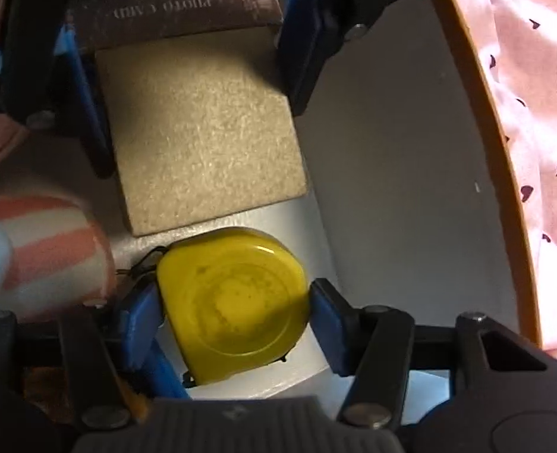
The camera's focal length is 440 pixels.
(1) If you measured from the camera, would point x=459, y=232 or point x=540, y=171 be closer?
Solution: Point x=459, y=232
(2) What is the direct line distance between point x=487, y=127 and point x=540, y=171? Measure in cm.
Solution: Roughly 21cm
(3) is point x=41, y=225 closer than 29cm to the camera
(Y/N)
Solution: Y
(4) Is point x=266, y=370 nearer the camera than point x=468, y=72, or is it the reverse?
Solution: Point x=468, y=72
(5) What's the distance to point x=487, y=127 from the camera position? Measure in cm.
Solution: Roughly 12cm
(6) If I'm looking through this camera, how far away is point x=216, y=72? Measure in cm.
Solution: Roughly 13cm
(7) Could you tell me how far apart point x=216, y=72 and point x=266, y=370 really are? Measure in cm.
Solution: Roughly 14cm
